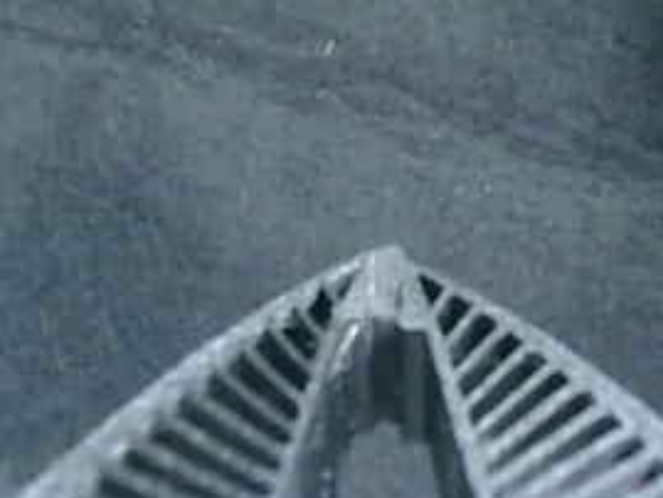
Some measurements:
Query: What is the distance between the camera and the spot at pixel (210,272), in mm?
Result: 186 millimeters.
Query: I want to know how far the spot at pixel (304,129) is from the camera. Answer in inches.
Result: 7.7 inches.
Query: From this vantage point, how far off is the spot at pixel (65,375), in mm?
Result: 181 millimeters.
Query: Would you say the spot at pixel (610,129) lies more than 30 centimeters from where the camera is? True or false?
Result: False.
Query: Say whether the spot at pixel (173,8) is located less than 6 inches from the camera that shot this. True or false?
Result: False.
